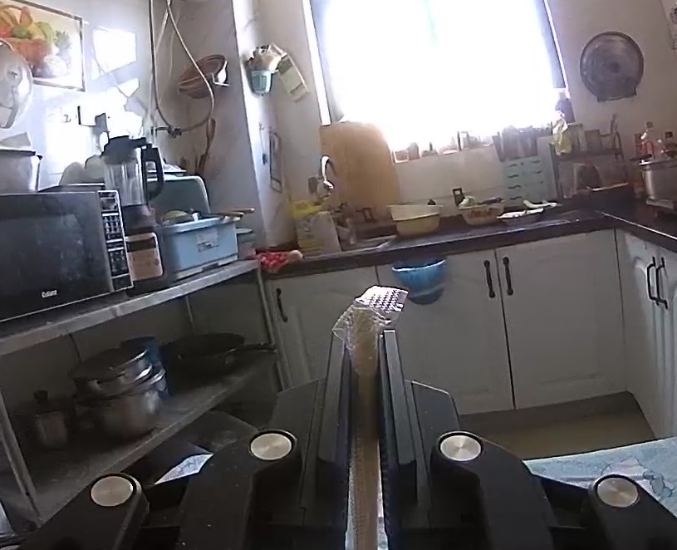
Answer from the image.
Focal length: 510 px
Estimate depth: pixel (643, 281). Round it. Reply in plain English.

In camera coordinates, pixel (643, 281) has a depth of 123 cm.

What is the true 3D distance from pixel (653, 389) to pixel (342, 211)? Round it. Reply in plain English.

From pixel (653, 389) to pixel (342, 211) it is 146 cm.

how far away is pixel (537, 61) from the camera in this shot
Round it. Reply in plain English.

The depth of pixel (537, 61) is 203 cm.

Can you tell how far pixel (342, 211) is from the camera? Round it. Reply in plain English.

The depth at pixel (342, 211) is 222 cm.

